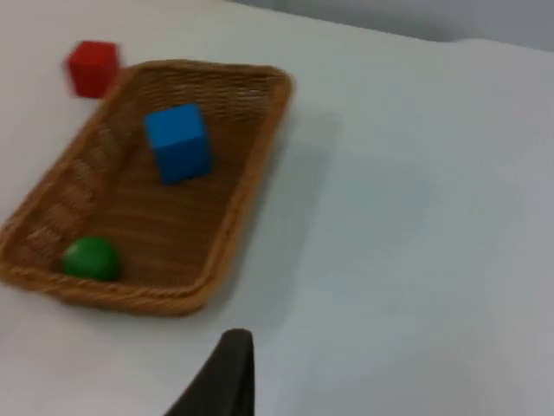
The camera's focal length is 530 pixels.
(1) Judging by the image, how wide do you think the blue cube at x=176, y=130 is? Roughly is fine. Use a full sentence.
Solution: In reality, the blue cube at x=176, y=130 is 5 cm wide.
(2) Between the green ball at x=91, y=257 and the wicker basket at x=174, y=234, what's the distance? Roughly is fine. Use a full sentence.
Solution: The actual distance between the green ball at x=91, y=257 and the wicker basket at x=174, y=234 is close to 8 cm.
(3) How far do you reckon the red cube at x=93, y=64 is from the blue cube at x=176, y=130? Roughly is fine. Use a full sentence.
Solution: Between the red cube at x=93, y=64 and the blue cube at x=176, y=130, the distance is 18 cm.
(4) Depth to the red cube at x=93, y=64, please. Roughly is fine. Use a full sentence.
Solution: The red cube at x=93, y=64 is at a depth of 60 cm.
